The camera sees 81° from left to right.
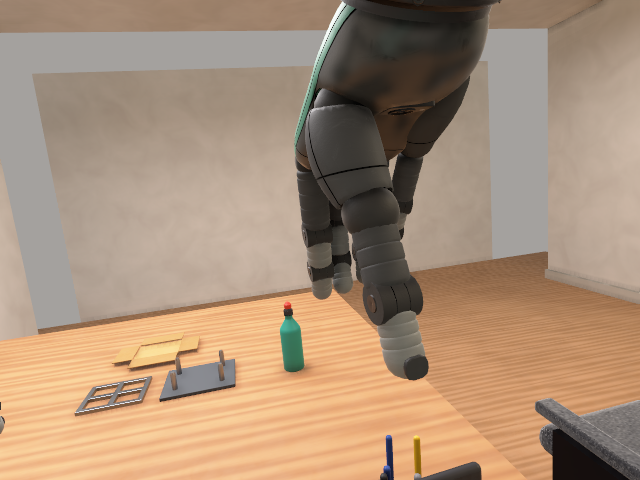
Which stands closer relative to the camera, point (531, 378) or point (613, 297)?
point (531, 378)

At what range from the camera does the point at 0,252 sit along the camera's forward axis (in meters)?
2.879

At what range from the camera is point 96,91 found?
407.8cm

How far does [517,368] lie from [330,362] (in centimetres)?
182.9

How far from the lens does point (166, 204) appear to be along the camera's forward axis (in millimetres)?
4382

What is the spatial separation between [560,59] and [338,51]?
15.796 feet

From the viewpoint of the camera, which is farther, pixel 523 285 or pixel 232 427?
pixel 523 285

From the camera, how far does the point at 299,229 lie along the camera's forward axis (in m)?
4.771

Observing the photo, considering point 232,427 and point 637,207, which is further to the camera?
point 637,207

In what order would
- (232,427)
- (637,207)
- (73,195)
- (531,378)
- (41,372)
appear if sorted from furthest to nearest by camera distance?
1. (73,195)
2. (637,207)
3. (531,378)
4. (41,372)
5. (232,427)

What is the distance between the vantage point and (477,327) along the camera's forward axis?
3191 mm

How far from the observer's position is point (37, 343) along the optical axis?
168.8 cm

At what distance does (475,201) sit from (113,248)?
15.348ft

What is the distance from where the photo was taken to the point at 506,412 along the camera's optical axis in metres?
2.062

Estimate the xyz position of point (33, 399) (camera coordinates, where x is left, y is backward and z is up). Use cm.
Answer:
(90.6, -119.5, -50.4)

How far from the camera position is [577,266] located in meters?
3.977

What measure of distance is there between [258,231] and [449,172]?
2.690 m

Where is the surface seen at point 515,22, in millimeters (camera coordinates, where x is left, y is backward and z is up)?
(-1924, -3718, 2141)

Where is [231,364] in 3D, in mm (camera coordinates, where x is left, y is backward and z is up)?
(300, -1280, -422)

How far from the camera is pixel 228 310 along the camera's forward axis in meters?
1.899

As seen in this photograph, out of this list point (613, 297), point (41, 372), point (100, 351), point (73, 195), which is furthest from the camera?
point (73, 195)

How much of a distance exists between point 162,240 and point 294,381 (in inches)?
147.18

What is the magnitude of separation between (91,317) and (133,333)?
3241 millimetres
